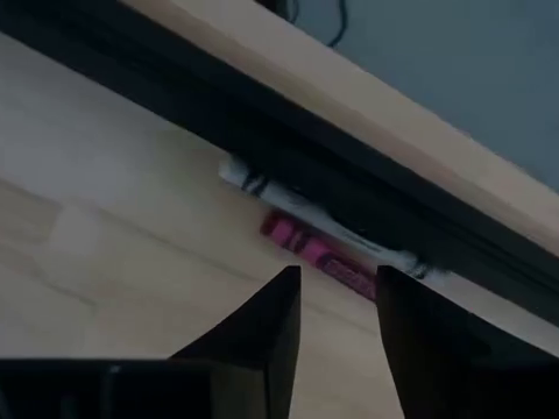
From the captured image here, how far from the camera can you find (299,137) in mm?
105

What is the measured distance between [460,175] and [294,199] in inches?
2.19

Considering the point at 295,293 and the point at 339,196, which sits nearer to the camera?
the point at 295,293

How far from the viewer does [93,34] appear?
9.9 cm

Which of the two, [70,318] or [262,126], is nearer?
[262,126]

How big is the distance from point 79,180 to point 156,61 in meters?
0.05

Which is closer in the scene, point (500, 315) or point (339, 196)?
point (339, 196)

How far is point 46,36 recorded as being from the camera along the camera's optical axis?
0.10 metres

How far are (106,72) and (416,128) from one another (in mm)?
92

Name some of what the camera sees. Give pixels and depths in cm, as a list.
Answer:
- red-pink crayon (320, 251): 12.6 cm
- black rail (278, 128): 10.5 cm
- silver-grey crayon (315, 215): 12.0 cm

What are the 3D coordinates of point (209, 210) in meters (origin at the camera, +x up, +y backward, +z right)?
(0.000, -0.125, -0.023)

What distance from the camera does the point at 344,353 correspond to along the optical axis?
136 mm

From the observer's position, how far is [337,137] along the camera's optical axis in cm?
10.5

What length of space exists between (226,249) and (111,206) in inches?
1.51

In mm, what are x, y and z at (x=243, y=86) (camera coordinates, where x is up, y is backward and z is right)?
(33, -102, -9)

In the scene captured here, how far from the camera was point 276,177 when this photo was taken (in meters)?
0.12

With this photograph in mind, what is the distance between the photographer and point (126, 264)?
12.6 centimetres

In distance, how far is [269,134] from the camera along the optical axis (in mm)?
105
